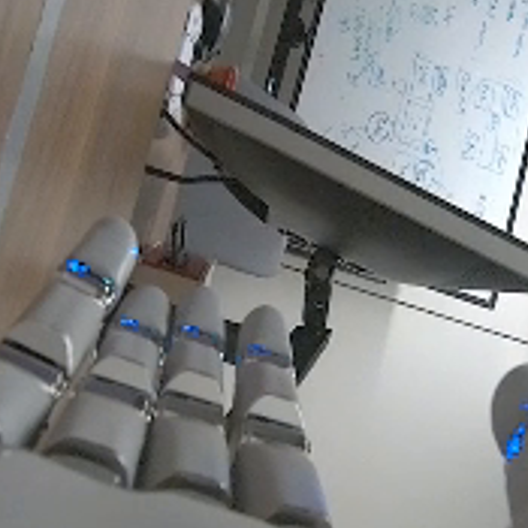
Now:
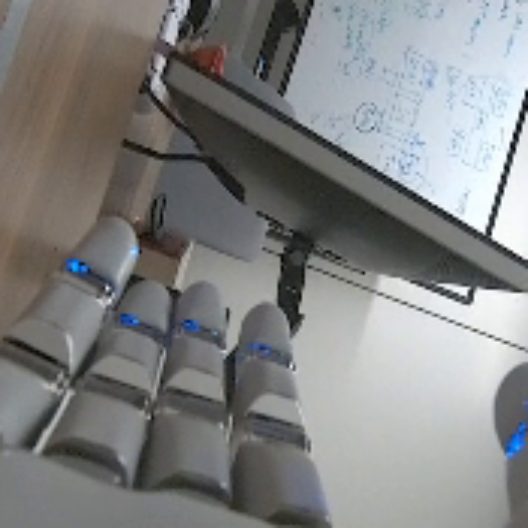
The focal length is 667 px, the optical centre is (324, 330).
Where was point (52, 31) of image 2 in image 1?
[77, 60]
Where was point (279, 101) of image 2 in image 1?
[291, 113]
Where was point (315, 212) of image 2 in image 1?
[336, 224]
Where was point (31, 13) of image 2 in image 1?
[56, 43]
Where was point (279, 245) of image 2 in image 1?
[300, 261]
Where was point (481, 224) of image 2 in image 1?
[500, 223]
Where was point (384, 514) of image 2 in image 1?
[417, 525]
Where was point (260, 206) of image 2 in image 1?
[283, 223]
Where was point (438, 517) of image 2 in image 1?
[472, 525]
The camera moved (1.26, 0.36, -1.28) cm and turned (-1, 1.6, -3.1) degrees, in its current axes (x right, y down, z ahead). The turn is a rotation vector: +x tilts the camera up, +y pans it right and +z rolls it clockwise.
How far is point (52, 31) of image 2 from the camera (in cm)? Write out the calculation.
Match in image 1: (77, 60)
Lens distortion: small, but non-square pixels can throw off triangulation
Estimated depth ≈ 31.7 cm
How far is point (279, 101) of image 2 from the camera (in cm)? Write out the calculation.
Match in image 1: (291, 113)
Lens distortion: small, but non-square pixels can throw off triangulation
Estimated depth ≈ 174.3 cm
